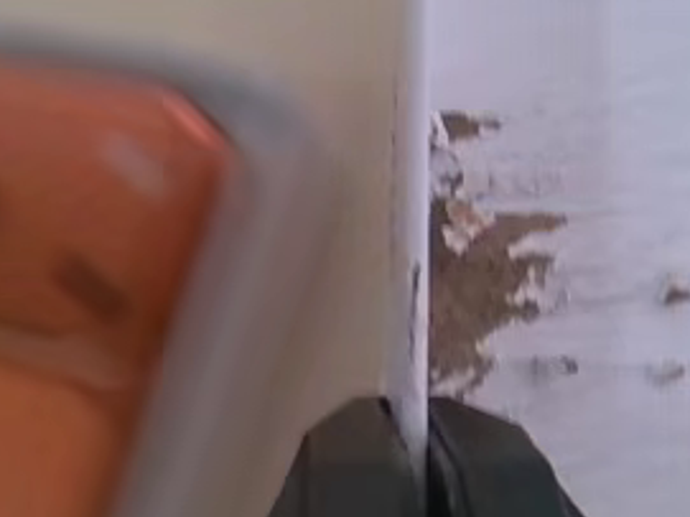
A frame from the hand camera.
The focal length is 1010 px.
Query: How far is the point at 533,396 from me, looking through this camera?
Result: 11.6 centimeters or so.
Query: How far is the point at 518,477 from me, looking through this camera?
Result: 7.3 centimeters or so.
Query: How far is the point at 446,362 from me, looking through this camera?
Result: 11.4 centimeters or so.
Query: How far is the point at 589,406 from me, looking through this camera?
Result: 11.7 centimeters or so.
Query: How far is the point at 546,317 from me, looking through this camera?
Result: 11.9 centimeters or so.
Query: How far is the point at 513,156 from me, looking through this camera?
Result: 12.4 centimeters or so.
